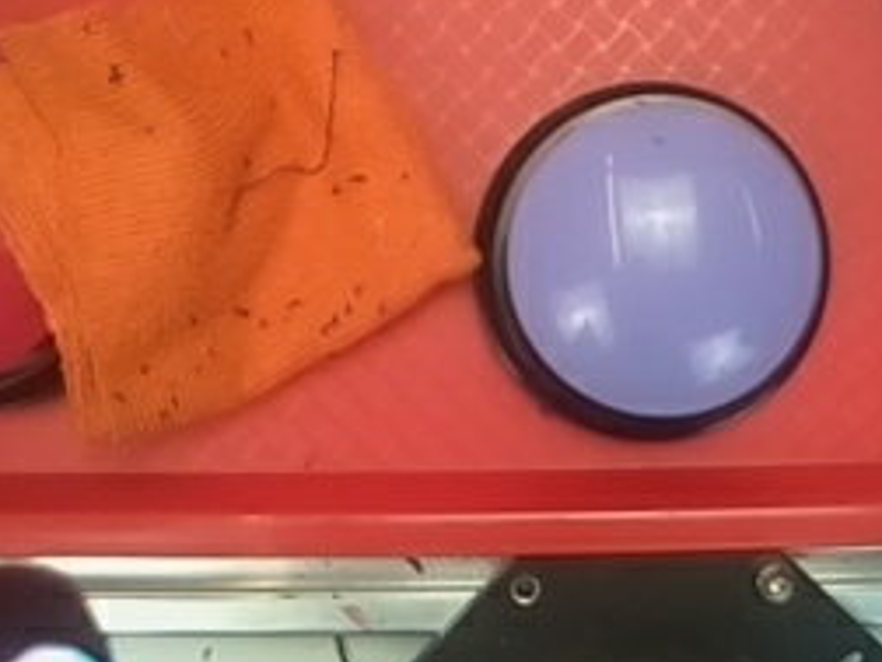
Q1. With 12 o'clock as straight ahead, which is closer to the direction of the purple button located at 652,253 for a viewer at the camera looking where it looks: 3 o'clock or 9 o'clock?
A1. 3 o'clock.

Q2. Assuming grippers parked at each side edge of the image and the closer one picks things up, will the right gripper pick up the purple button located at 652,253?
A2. Yes.

